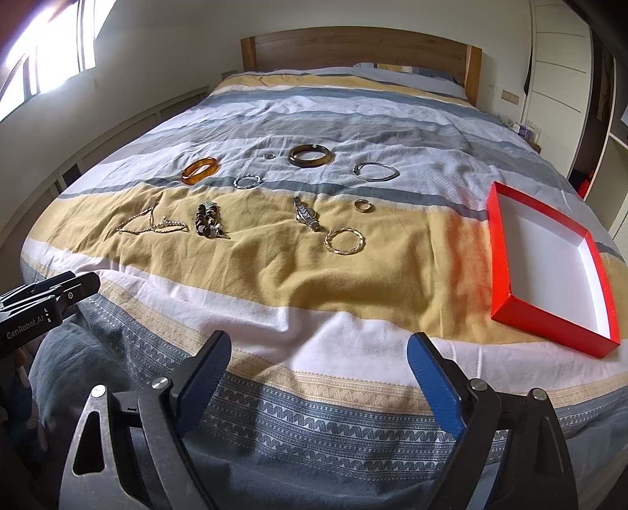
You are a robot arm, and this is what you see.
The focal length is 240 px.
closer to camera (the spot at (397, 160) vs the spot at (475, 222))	The spot at (475, 222)
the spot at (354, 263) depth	21.9 centimetres
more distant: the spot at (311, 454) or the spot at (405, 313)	The spot at (405, 313)
